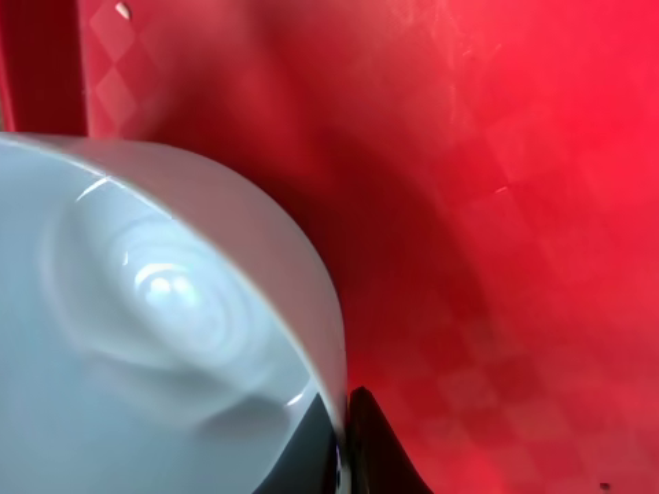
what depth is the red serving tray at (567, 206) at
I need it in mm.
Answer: about 86 millimeters
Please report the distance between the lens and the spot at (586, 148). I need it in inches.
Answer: about 3.2 inches
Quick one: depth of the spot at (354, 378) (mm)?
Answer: about 127 millimeters
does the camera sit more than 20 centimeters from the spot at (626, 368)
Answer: nope
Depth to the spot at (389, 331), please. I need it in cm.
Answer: about 11.6 centimeters
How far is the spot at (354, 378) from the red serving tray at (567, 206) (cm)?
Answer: about 7.3 centimeters
